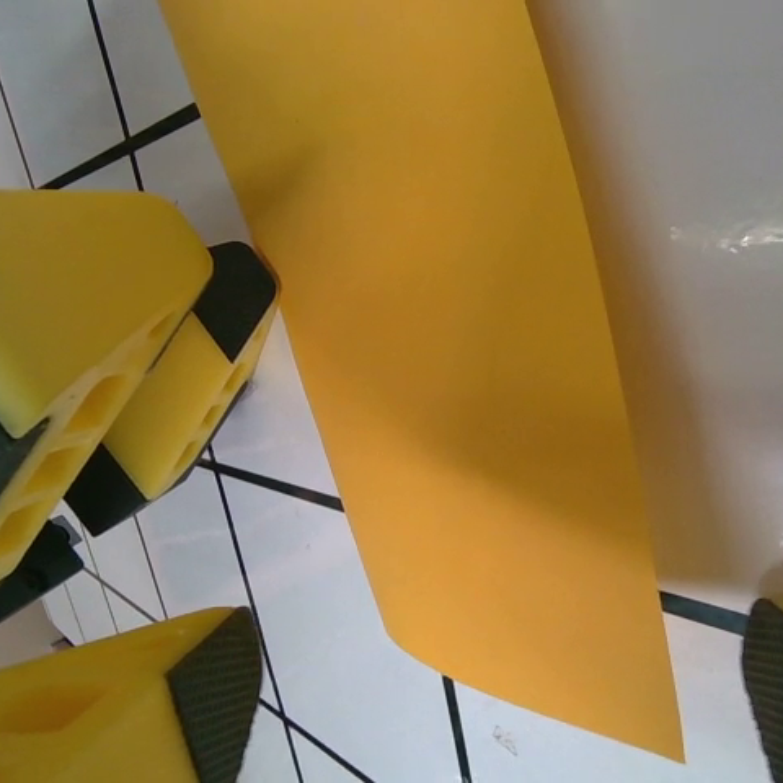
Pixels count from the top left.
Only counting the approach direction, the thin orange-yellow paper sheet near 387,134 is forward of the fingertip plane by 2.2 inches.
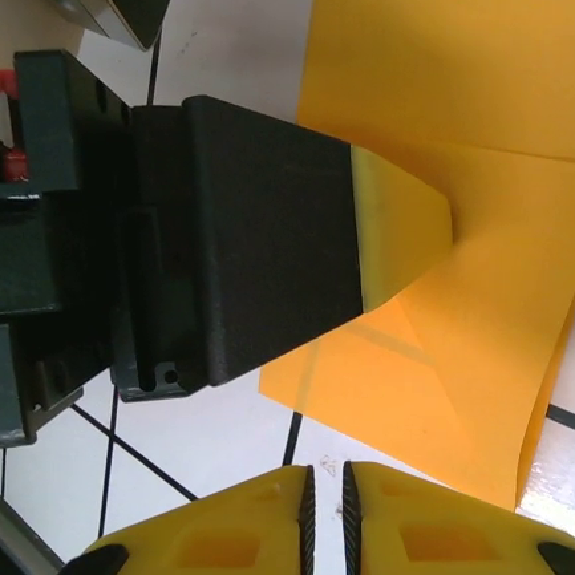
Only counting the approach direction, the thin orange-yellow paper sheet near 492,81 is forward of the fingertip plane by 3.1 inches.
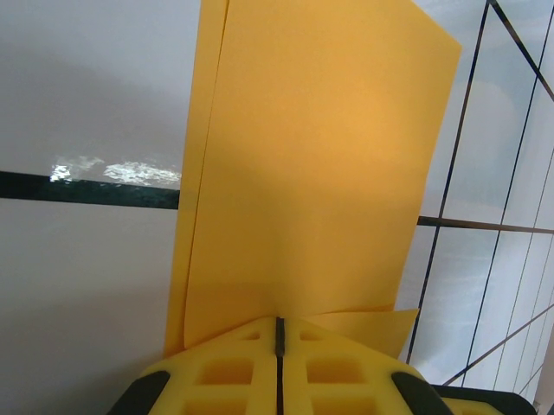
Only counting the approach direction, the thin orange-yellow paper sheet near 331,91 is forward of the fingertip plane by 1.1 inches.
